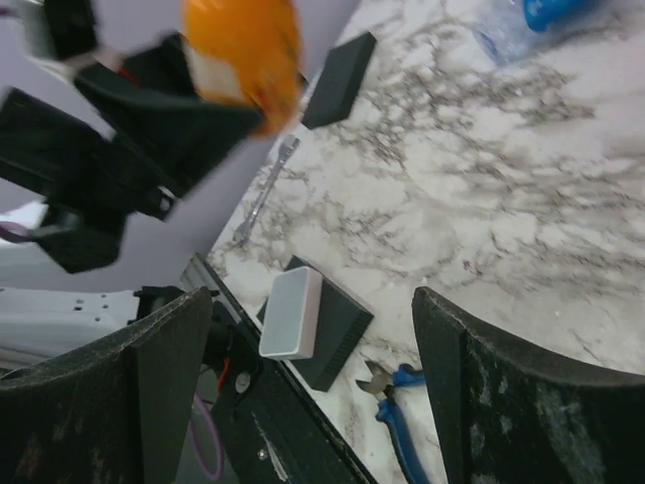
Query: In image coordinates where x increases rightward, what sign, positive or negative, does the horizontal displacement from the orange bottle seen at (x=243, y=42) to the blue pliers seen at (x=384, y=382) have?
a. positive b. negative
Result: a
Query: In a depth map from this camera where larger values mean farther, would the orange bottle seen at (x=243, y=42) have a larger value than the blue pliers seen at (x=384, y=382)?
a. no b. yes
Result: a
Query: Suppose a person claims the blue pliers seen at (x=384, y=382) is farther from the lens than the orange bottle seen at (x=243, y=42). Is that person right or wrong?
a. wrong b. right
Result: b
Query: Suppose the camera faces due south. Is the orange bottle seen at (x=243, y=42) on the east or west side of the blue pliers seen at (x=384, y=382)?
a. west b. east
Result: b
